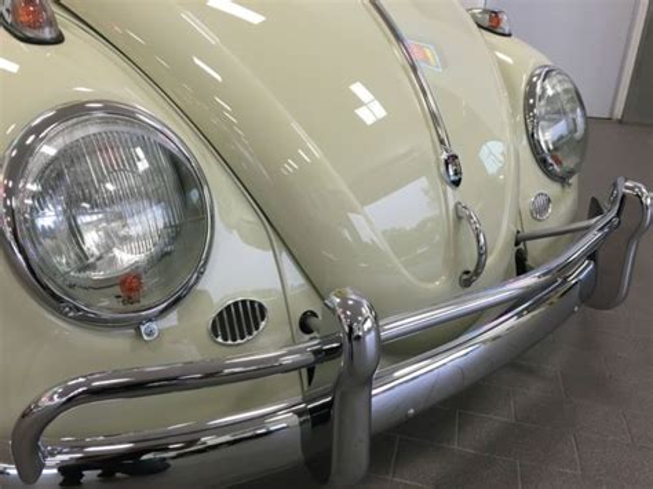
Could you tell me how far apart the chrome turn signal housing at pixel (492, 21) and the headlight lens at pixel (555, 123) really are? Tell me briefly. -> I'd say 0.33 meters.
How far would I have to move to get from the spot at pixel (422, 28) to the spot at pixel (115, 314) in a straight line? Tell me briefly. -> I'd say 0.70 meters.
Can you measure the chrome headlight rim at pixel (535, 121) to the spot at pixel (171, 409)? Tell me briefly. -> Straight line: 0.76 meters.
